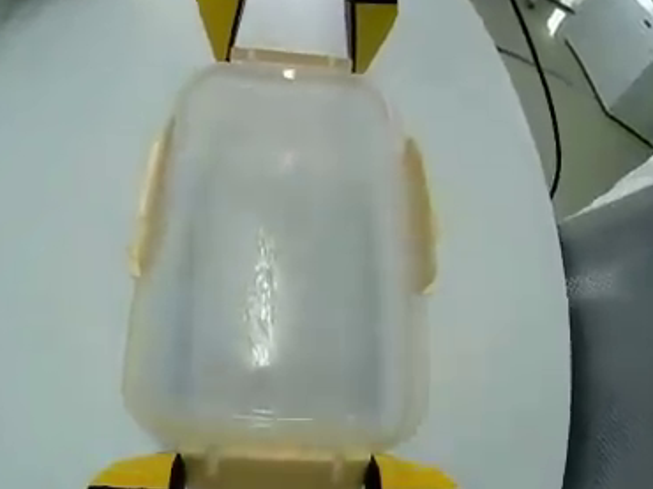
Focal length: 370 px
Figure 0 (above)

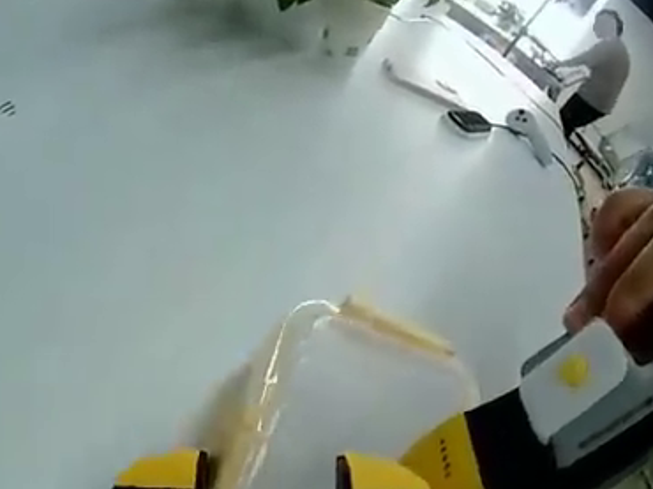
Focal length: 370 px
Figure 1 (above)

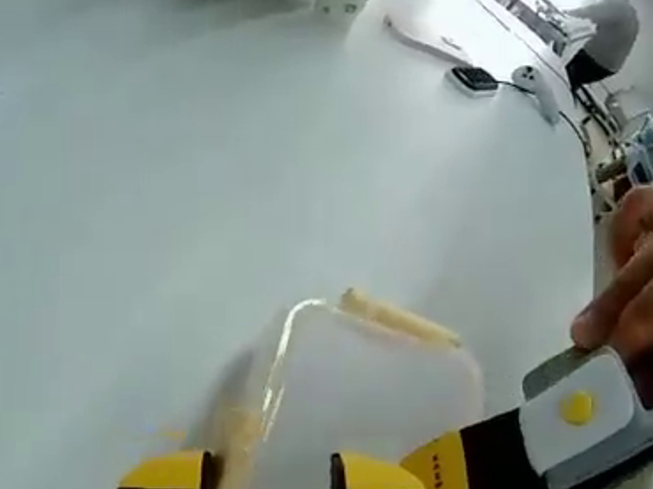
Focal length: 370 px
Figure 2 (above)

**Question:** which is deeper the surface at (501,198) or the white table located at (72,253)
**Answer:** The surface at (501,198)

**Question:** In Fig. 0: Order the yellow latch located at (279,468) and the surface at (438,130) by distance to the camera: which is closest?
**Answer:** The yellow latch located at (279,468)

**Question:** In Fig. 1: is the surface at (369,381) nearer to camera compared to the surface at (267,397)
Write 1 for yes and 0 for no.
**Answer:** 0

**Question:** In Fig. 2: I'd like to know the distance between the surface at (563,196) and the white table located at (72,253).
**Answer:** About 54.3 cm

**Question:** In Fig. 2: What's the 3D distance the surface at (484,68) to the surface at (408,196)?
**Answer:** About 41.0 cm

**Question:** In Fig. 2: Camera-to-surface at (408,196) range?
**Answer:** About 29.7 cm

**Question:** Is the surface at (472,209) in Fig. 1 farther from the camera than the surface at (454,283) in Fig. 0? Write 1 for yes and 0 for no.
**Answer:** 1

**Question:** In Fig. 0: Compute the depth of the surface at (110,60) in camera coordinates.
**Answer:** About 25.3 cm

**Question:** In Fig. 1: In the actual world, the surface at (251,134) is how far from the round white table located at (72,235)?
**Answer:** About 17.1 cm

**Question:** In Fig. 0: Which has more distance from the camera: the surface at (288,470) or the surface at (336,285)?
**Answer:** The surface at (336,285)

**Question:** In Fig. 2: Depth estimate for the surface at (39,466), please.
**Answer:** About 11.7 cm

